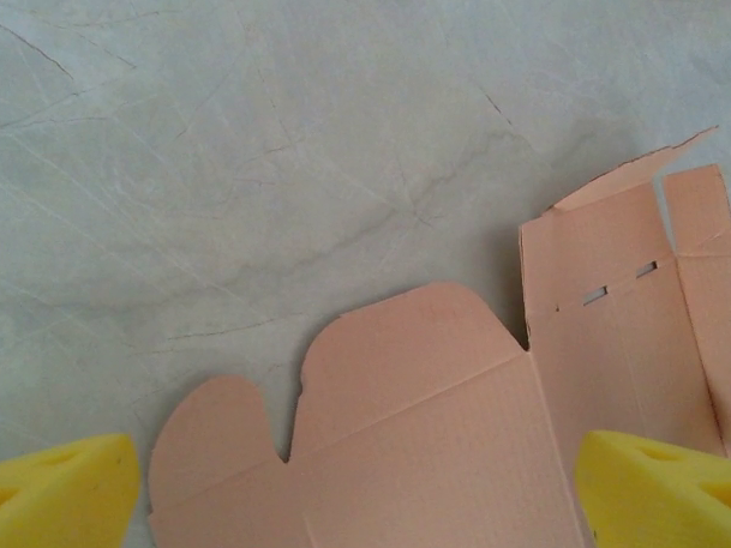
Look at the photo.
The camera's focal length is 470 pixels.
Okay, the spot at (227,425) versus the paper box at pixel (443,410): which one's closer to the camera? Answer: spot at (227,425)
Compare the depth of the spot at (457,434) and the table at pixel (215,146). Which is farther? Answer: spot at (457,434)
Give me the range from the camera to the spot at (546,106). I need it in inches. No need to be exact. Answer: 9
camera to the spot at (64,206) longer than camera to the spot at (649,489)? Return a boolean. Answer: true
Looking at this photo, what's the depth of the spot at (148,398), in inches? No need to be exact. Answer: 5
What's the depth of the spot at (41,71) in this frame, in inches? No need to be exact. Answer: 5
